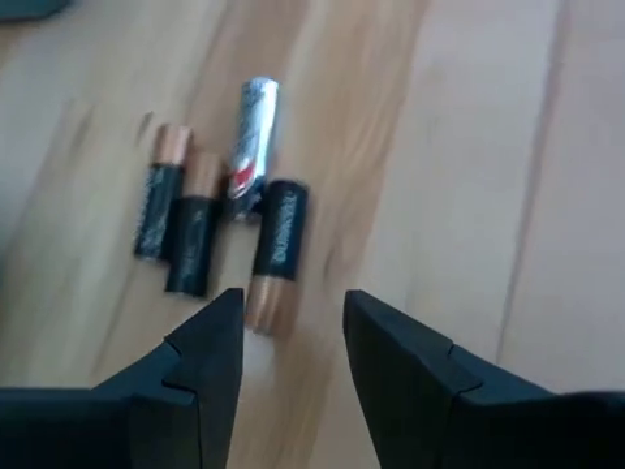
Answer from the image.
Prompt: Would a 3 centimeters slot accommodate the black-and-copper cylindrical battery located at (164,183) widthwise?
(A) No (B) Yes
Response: B

